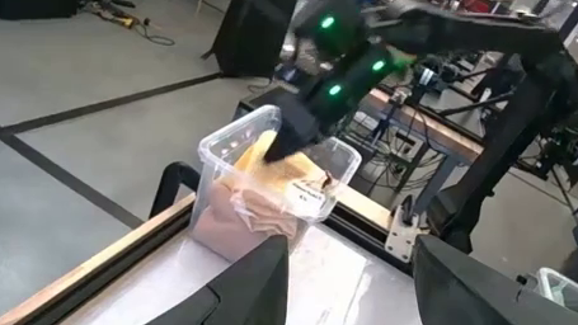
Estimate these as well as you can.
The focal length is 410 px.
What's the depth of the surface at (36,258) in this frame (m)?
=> 1.51 m.
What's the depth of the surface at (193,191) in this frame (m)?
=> 0.67 m.
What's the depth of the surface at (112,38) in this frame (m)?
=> 3.56 m.
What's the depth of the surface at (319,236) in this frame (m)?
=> 0.73 m.
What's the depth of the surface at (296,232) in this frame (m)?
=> 0.53 m.
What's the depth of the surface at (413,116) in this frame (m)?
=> 1.72 m.
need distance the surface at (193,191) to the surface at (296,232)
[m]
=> 0.22 m.
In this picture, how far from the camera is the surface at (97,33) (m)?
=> 3.52 m.
